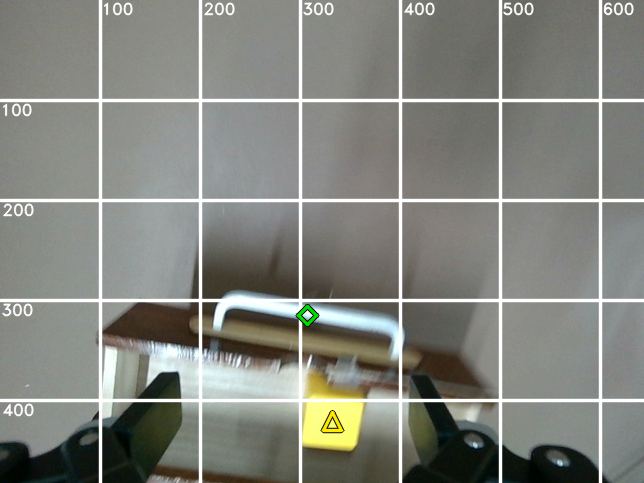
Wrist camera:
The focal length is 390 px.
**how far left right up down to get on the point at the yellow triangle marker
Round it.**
Right: 1 inch, down: 4 inches.

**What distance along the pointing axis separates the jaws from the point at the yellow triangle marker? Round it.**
Approx. 6 inches.

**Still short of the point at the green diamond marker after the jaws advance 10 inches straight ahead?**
No.

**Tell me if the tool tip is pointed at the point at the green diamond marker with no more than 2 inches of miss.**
Yes.

